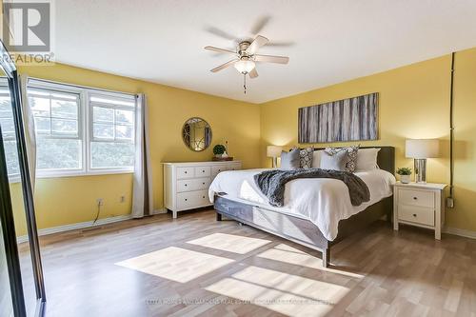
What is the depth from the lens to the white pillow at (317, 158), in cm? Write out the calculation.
Edges: (318, 150), (316, 168)
Actual size parallel to the image plane ~ 31.6 cm
Size in pixels = sqrt((318 - 316)**2 + (168 - 150)**2) = 18 px
Focal length ~ 220 px
Distance from the camera = focal length * actual size / size in pixels = 220 * 31.6 / 18 = 386.2 cm
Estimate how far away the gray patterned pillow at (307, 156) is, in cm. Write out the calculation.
Edges: (307, 147), (305, 168)
Actual size parallel to the image plane ~ 36.8 cm
Size in pixels = sqrt((307 - 305)**2 + (168 - 147)**2) = 21 px
Distance from the camera = focal length * actual size / size in pixels = 220 * 36.8 / 21 = 385.5 cm
